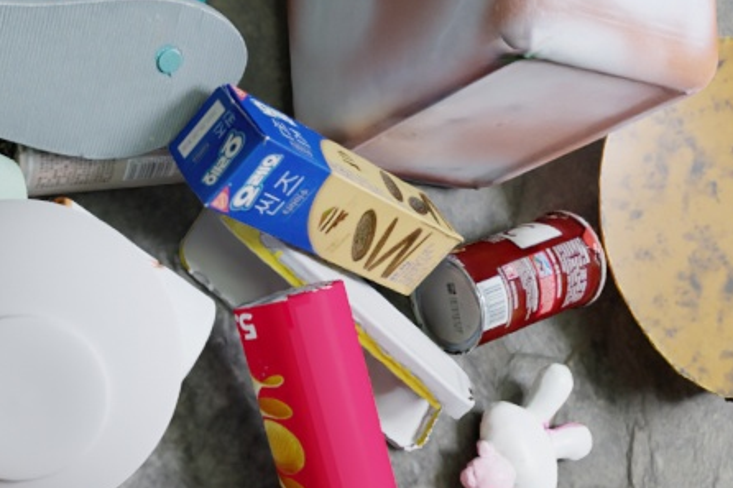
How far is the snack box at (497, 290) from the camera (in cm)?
102.4
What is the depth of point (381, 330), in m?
0.922
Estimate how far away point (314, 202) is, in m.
0.884
